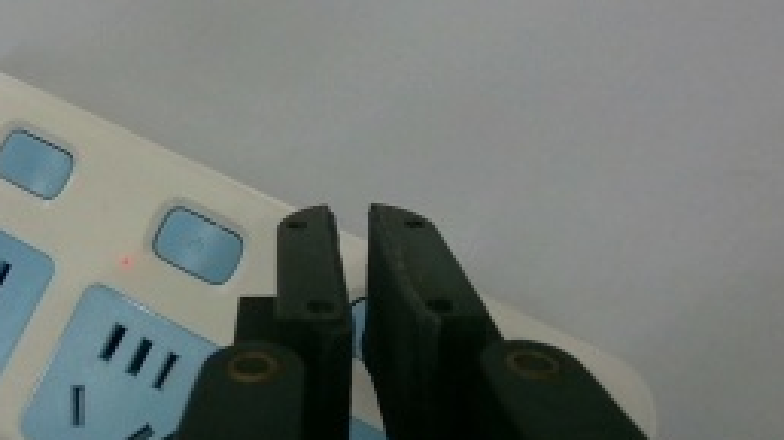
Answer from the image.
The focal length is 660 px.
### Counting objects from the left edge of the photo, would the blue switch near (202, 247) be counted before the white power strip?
No

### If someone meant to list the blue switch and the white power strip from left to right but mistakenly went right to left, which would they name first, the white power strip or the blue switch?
The blue switch

